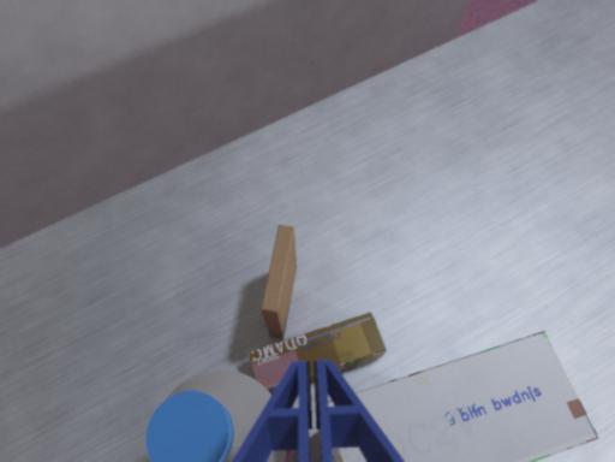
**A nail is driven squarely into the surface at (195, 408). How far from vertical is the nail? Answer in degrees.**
Approx. 0°.

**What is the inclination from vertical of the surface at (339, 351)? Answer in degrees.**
Approx. 90°.

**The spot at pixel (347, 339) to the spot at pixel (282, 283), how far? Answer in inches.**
Approx. 2.9 inches.

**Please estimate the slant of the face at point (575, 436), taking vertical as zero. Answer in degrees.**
Approx. 90°.

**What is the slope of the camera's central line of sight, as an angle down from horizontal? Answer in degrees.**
Approx. 66°.

